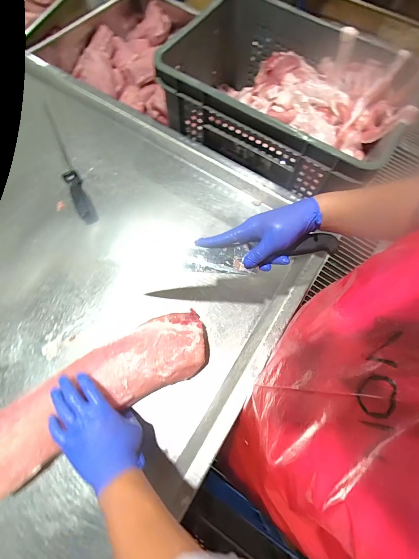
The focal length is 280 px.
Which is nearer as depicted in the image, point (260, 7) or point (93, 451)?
point (93, 451)

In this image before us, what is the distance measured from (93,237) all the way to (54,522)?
51.4cm

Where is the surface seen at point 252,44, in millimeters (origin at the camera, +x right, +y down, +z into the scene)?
(116, -639, 772)

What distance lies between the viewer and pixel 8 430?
463mm

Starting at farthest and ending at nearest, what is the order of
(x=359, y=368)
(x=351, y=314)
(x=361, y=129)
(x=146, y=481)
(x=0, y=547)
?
(x=361, y=129) → (x=0, y=547) → (x=146, y=481) → (x=351, y=314) → (x=359, y=368)

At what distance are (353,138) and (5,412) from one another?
900 millimetres

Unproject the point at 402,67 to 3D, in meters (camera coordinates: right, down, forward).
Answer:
(0.427, -0.469, 0.629)

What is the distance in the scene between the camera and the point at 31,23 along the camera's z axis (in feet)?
4.038

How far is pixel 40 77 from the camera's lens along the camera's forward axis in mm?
741

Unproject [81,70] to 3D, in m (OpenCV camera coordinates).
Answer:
(-0.493, -0.804, 1.092)

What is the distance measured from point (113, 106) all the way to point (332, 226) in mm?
627

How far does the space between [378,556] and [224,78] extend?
1039 millimetres

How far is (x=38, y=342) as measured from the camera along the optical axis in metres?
0.553

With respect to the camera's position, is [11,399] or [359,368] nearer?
[359,368]

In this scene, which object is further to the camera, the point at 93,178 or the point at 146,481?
the point at 93,178

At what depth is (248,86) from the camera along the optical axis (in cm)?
85.1

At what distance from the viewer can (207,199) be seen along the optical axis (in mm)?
663

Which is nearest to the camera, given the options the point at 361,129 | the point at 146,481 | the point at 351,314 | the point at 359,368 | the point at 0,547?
the point at 359,368

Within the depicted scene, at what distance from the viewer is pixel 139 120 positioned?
69.8cm

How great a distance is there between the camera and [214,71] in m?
0.840

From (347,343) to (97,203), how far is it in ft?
1.940

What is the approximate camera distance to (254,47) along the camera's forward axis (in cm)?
77.2

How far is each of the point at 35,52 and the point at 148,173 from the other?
3.323 ft
